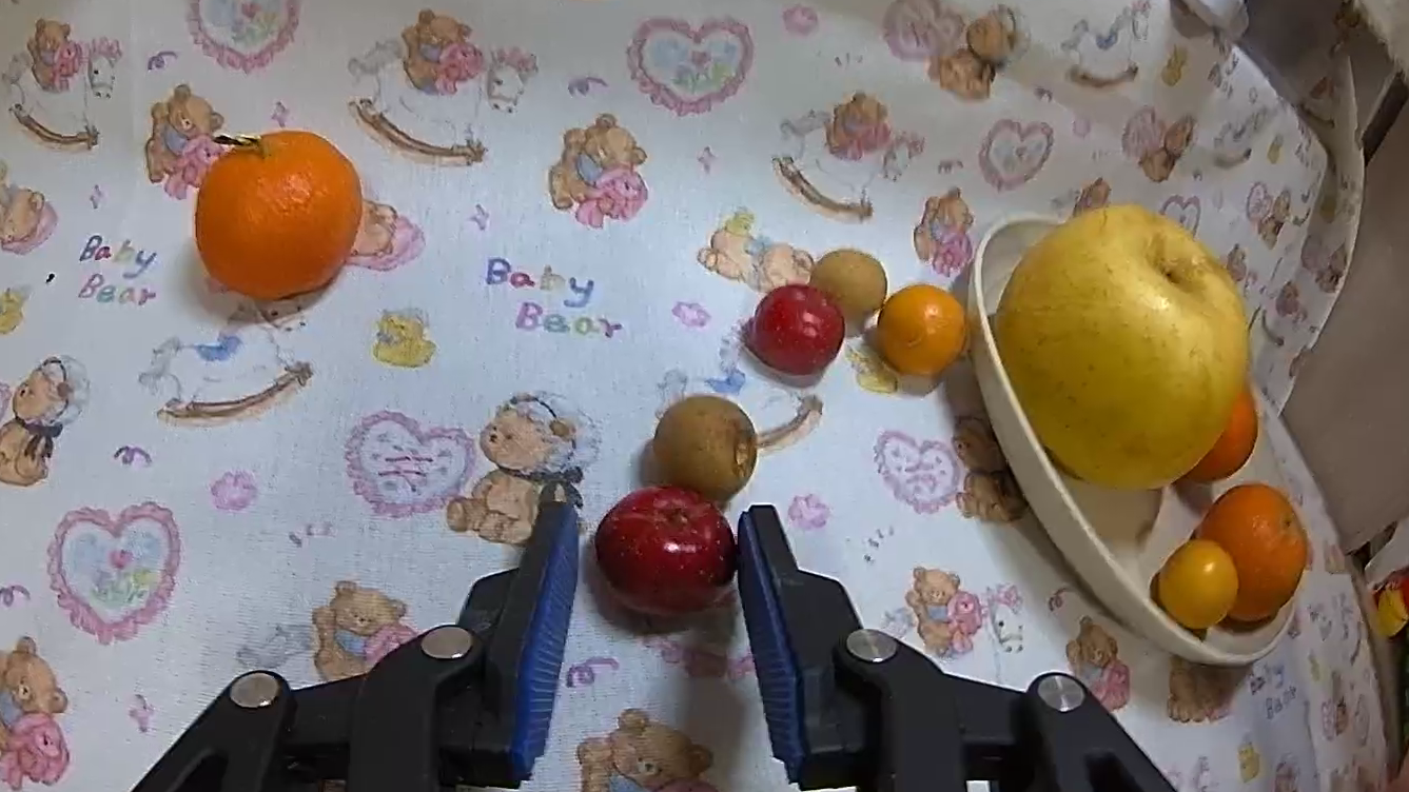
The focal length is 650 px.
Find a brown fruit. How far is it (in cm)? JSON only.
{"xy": [704, 448], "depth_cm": 13.2}
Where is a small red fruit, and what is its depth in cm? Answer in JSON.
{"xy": [665, 550], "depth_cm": 11.3}
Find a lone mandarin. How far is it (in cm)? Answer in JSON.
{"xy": [277, 213], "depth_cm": 13.1}
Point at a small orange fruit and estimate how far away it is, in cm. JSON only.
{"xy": [920, 329], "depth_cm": 17.4}
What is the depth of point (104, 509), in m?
0.102
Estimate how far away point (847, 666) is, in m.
0.072
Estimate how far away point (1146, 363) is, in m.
0.127
